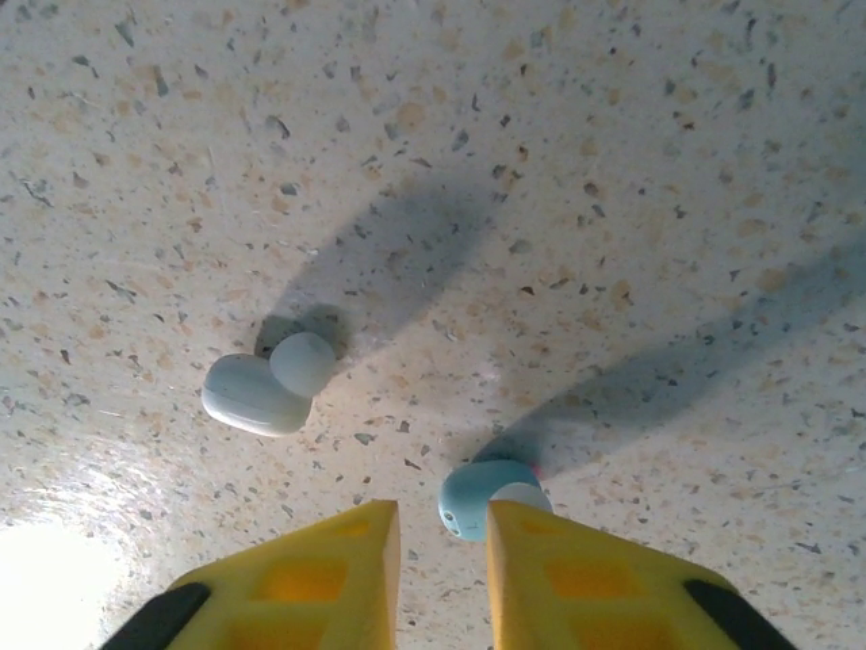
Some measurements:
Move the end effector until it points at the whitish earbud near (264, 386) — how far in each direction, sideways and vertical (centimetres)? left by 3.3 cm, up by 1.9 cm
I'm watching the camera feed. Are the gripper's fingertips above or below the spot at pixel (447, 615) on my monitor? above
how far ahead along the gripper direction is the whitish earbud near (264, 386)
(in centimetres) 1.5 cm
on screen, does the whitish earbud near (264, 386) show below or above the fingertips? above
